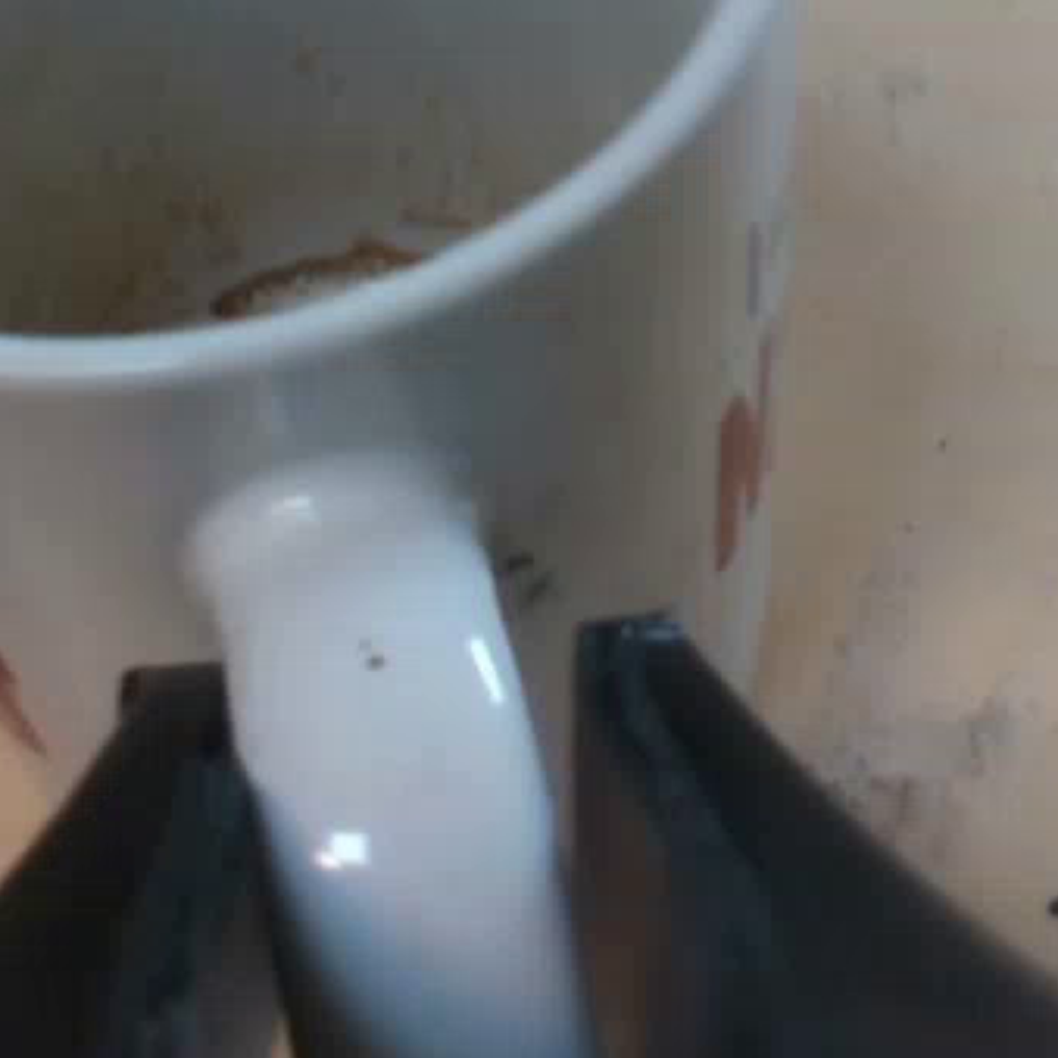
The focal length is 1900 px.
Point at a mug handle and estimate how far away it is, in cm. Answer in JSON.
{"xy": [382, 725], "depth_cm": 10.0}
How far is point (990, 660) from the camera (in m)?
0.194
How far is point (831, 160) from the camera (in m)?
0.236
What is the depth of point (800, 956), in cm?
7.5
